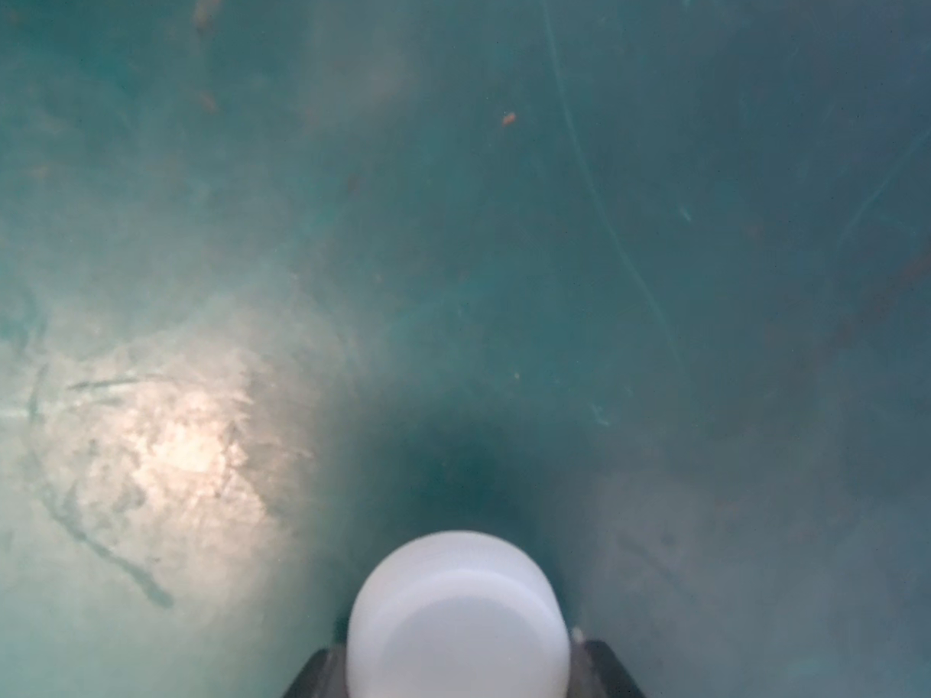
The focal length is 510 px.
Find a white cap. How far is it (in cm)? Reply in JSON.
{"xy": [458, 631], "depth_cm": 8.6}
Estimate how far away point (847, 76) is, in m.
0.091
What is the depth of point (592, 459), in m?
0.098
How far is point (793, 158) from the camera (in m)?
0.092
